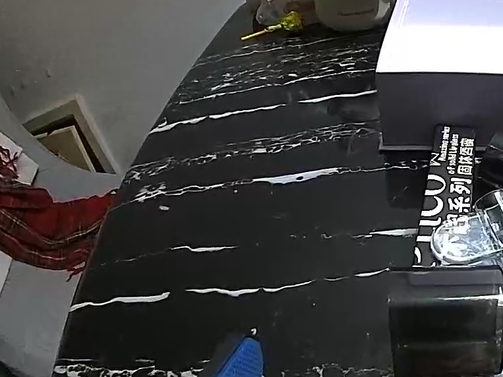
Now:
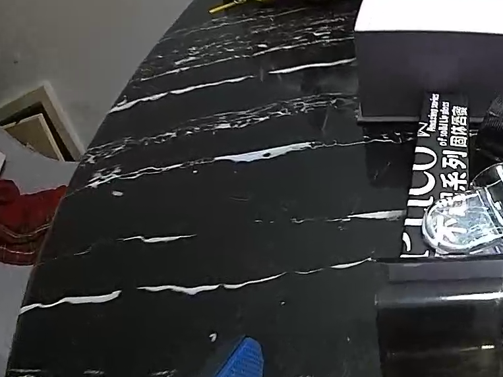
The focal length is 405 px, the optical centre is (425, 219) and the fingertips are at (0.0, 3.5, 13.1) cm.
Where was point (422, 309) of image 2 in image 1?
[426, 308]
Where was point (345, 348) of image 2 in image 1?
[364, 341]
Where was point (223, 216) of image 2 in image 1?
[261, 231]
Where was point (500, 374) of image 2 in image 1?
[492, 365]
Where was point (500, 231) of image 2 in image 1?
[495, 247]
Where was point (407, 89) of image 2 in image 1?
[423, 121]
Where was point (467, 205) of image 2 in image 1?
[468, 225]
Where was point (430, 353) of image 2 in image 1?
[433, 346]
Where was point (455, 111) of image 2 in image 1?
[463, 143]
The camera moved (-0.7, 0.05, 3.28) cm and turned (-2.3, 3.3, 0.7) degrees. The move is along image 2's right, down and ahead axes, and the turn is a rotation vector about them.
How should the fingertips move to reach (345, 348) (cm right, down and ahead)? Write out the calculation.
Match in image 1: (364, 341)
Lens distortion: small
Without the rotation = (364, 341) rotated by (2.3, -3.3, -0.7) degrees = (342, 325)
Disparity in y = 325 - 348 = -23 px
Pixels from centre = 325 - 219 = 106 px
Depth = (focal length · move down - pixels from centre · move ahead) / disparity = (405 · 0.05 - 106 · 3.28) / (-23) = (20.25 - 347.68) / (-23) = -327.43 / (-23) = 14.2 cm
Right of the camera ≈ -3.0 cm
Down from the camera ≈ 4.8 cm
From the fingertips = (right, down, depth) - fingertips = (-3.0, 4.8, 14.2) - (0.0, 3.5, 13.1) = (-3.0, 1.3, 1.1) cm
Is that point where the fingertips would close? maybe
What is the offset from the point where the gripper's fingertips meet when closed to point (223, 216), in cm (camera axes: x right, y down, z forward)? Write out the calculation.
Match in image 1: (261, 231)
Lens distortion: too large to triangulate
Estimated depth ≈ 18.5 cm
Right of the camera ≈ -10.1 cm
Down from the camera ≈ -0.2 cm
From the fingertips = (right, down, depth) - fingertips = (-10.1, -0.2, 18.5) - (0.0, 3.5, 13.1) = (-10.1, -3.7, 5.4) cm
Is that point where the fingertips would close? no
